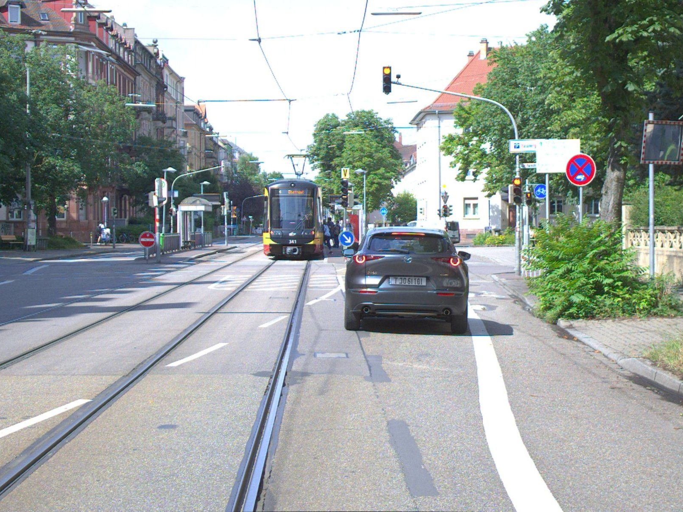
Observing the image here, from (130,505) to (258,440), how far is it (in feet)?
8.11

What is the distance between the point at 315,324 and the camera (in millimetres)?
22774

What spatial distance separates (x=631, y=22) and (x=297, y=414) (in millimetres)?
14619

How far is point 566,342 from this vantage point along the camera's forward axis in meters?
20.5

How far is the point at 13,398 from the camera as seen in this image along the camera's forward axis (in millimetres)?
12881

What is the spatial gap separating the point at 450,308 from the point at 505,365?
3.81 metres

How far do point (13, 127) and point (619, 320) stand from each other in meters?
54.2

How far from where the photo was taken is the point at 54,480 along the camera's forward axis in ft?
29.0

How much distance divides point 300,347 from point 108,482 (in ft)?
33.4

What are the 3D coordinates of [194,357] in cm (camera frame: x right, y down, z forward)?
(-171, 117, 1702)

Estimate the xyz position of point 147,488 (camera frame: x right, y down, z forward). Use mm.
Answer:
(-1124, 1340, 8501)

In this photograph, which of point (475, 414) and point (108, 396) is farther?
point (108, 396)

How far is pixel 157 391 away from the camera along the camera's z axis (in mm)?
13543

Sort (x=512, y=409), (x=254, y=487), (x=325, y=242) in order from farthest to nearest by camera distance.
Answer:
1. (x=325, y=242)
2. (x=512, y=409)
3. (x=254, y=487)

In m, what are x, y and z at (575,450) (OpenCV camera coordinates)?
(1.65, 1.37, 10.36)

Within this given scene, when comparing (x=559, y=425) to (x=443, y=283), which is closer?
(x=559, y=425)

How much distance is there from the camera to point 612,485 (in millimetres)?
8957

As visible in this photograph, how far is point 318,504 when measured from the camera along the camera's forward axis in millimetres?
8043

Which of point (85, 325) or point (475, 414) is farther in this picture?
point (85, 325)

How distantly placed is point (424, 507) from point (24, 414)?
4870 millimetres

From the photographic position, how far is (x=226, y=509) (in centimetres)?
800

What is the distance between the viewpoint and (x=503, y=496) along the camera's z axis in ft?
27.8

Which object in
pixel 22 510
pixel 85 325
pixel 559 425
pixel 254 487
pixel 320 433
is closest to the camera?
pixel 22 510
